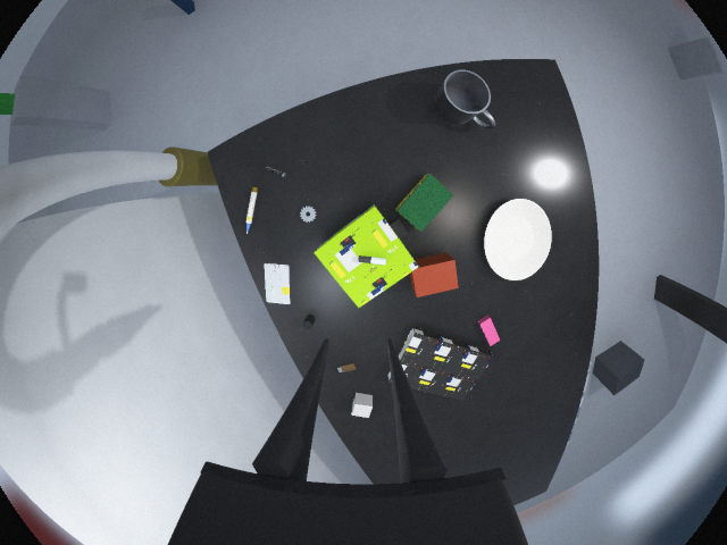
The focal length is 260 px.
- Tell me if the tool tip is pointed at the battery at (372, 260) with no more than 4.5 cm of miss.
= yes
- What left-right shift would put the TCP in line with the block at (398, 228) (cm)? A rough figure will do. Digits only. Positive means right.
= 6
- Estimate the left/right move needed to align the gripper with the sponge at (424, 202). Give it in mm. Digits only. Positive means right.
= 104
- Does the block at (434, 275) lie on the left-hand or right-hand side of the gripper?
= right
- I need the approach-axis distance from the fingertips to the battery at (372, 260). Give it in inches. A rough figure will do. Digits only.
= 10
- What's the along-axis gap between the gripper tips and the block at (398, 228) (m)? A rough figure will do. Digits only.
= 0.33
